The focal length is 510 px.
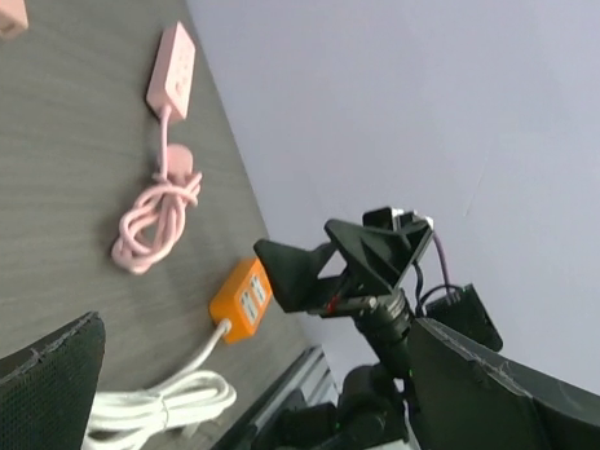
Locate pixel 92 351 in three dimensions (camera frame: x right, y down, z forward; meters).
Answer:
(-0.055, 0.034, 0.130)

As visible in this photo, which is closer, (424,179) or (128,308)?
(128,308)

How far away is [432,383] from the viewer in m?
0.125

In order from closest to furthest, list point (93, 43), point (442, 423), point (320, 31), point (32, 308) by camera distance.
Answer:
point (442, 423) < point (32, 308) < point (93, 43) < point (320, 31)

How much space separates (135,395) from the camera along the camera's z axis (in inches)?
12.61

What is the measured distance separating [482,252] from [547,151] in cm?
17.7

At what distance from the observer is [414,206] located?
82.8cm

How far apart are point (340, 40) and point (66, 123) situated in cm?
57.1

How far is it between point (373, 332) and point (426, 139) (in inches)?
16.60

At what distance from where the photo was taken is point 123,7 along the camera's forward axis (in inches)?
23.17

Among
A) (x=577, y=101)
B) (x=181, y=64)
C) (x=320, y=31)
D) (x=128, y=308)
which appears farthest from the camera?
(x=320, y=31)

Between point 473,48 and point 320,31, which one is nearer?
point 473,48

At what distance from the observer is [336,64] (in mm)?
862

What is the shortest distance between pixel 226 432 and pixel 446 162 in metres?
0.551

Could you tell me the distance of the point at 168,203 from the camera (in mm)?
444

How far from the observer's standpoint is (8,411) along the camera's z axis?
0.084 m

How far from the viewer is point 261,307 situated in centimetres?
58.6

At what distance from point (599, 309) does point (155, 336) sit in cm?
67.5

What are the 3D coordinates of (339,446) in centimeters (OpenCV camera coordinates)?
(4.1, 23.3, 52.1)

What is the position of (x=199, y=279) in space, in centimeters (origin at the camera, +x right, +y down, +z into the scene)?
(-10.5, 5.8, 52.4)

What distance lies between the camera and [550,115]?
789mm

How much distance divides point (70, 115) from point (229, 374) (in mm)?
287

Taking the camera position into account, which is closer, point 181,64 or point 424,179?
point 181,64
